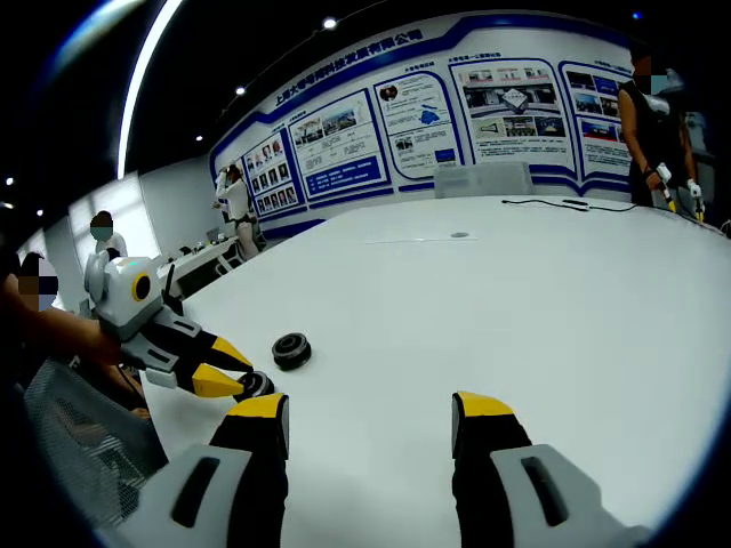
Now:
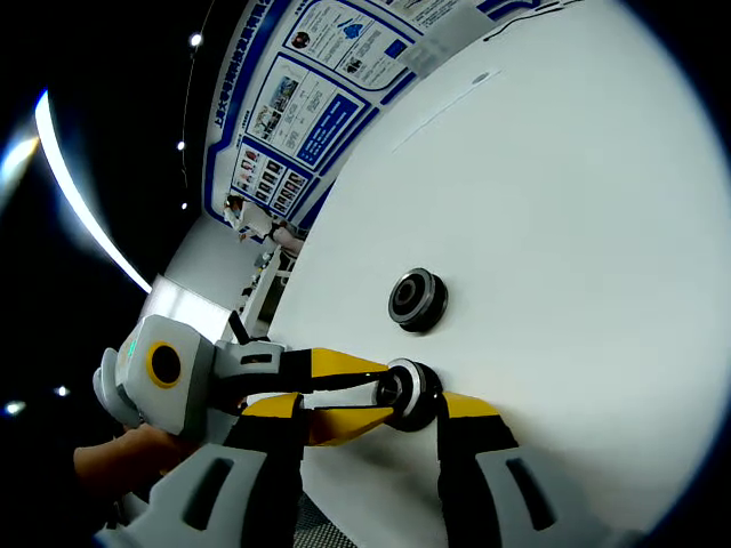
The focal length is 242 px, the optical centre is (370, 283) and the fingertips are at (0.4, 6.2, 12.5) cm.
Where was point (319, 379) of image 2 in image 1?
[213, 351]
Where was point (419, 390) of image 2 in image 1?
[261, 391]
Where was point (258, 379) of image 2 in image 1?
[179, 334]
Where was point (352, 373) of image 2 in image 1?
[233, 357]
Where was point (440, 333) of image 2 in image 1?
[290, 375]
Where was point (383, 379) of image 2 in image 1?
[247, 375]
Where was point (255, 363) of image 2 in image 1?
[182, 326]
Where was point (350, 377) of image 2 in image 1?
[231, 358]
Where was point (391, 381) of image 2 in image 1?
[250, 378]
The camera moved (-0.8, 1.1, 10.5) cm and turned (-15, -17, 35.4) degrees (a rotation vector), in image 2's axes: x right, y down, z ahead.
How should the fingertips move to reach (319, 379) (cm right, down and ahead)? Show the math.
Same point in image 1: (213, 351)
Lens distortion: too large to triangulate
Depth by eye ≈ 13.4 cm
Right of the camera ≈ -3.0 cm
Down from the camera ≈ 5.8 cm
From the fingertips = (right, down, depth) - fingertips = (-3.0, 5.8, 13.4) - (0.4, 6.2, 12.5) = (-3.4, -0.4, 0.9) cm
Between the fingers? maybe
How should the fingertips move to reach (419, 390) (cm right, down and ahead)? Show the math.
Same point in image 1: (261, 391)
Lens distortion: too large to triangulate
Depth by eye ≈ 11.8 cm
Right of the camera ≈ 2.6 cm
Down from the camera ≈ 5.7 cm
From the fingertips = (right, down, depth) - fingertips = (2.6, 5.7, 11.8) - (0.4, 6.2, 12.5) = (2.2, -0.5, -0.7) cm
Between the fingers? maybe
